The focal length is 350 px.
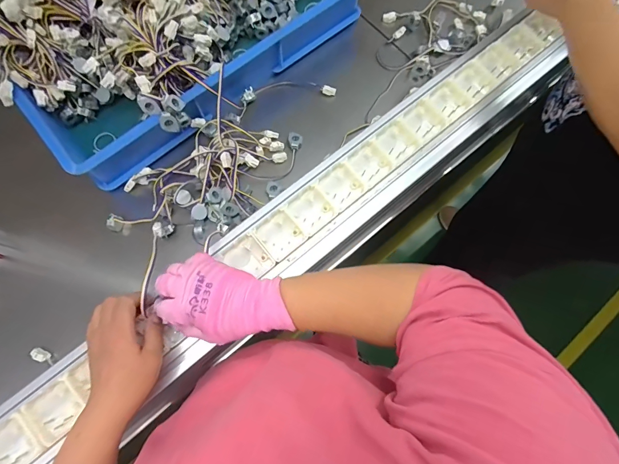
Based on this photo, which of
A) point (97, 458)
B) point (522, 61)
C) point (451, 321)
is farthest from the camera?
point (522, 61)

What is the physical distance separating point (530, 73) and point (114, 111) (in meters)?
0.691

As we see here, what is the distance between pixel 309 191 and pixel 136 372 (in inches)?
10.91

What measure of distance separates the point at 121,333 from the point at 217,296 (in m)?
0.107

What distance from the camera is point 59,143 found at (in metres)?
0.548

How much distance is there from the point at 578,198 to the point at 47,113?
34.95 inches

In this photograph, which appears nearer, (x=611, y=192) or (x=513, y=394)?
(x=513, y=394)

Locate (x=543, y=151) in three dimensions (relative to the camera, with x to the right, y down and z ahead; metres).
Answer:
(0.419, -0.144, 0.628)

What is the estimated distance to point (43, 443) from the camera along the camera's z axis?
372 mm

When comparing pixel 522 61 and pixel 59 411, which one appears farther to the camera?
pixel 522 61

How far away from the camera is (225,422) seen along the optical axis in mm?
265

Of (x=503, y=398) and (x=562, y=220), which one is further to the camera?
(x=562, y=220)

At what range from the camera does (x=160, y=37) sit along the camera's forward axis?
52.2 cm

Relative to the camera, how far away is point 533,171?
651 millimetres

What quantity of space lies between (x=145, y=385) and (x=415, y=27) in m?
0.760

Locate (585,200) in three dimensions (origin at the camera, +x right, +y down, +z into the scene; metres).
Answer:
(0.455, -0.052, 0.578)

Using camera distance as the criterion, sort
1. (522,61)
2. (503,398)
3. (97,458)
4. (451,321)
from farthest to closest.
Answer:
(522,61), (97,458), (451,321), (503,398)

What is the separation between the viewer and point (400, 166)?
470 mm

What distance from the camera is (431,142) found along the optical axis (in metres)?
0.480

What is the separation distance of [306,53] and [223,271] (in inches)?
19.88

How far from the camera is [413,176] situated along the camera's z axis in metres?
0.466

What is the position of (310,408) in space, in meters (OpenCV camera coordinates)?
(0.001, 0.122, 0.242)

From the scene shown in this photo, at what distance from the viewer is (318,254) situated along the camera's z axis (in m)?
0.440
